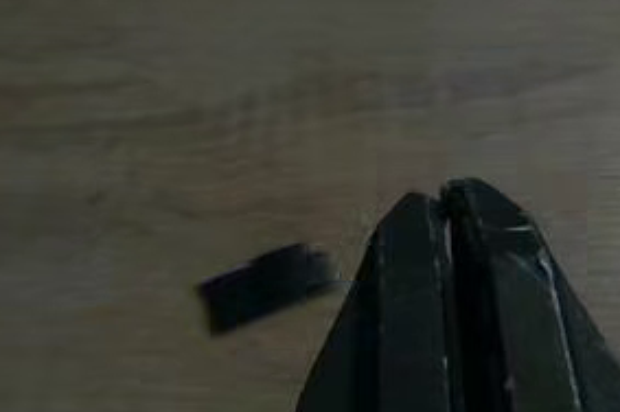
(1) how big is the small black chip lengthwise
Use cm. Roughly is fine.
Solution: Around 4 cm, longest side.
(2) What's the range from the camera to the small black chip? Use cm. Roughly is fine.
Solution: The depth is 24 cm.
